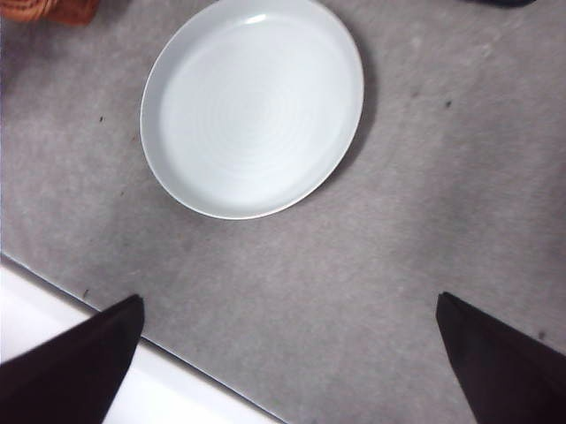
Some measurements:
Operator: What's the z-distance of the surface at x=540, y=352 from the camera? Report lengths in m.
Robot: 0.085
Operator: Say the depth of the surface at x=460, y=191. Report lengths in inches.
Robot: 10.9
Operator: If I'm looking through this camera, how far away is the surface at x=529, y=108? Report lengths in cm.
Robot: 27.2
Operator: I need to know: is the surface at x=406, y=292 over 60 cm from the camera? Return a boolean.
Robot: False
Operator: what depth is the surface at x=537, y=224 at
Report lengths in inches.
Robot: 10.2
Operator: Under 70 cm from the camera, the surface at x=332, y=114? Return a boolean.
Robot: True
